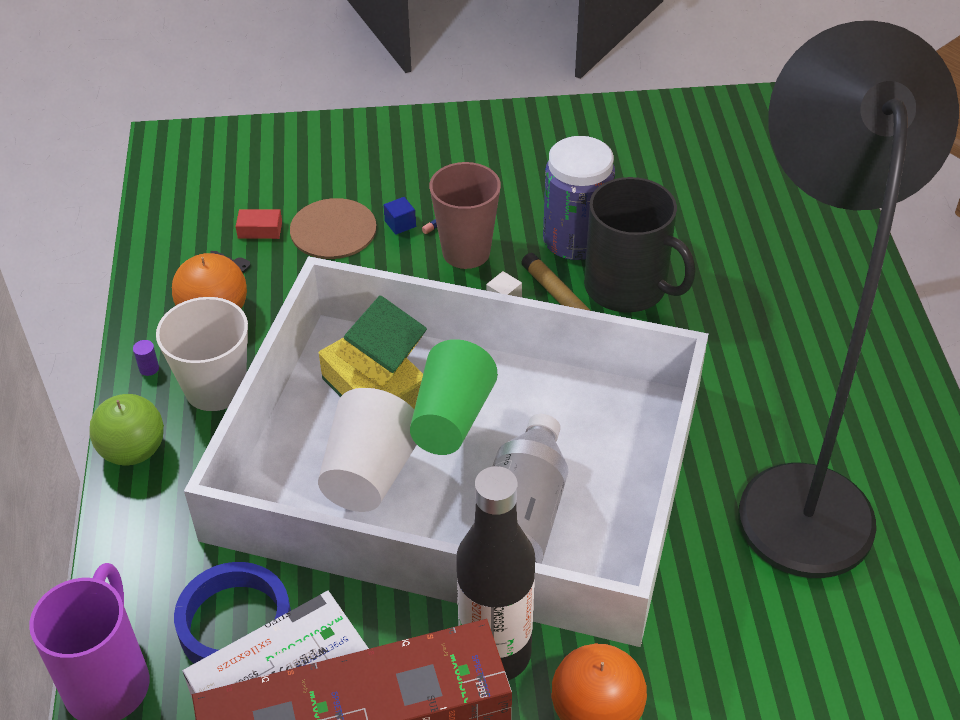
### In this picture, how far from the camera is the sponge at 380,341? Tell me briefly.
I'd estimate 1.25 meters.

### In three-dimensional space, how far apart are the marker at 551,282 and the cylinder at 146,357? Tell me briefly.
Estimated: 0.42 meters.

### Next, the distance between the mug at 80,627 and the sponge at 380,341. Tell me briefly.
I get 0.37 meters.

### How far off is the mug at 80,627 from whoever took this picture? Tell me briefly.
The camera is 1.08 meters from the mug at 80,627.

### The spot at 378,387 further away than the spot at 65,574?
No

### Please report the distance between the lens and the marker at 551,282. Tell me briefly.
About 1.39 meters from the camera.

### Which has the larger distance to the camera, the cylinder at 146,357 or the spot at 78,614? Tell me briefly.
The cylinder at 146,357 is further.

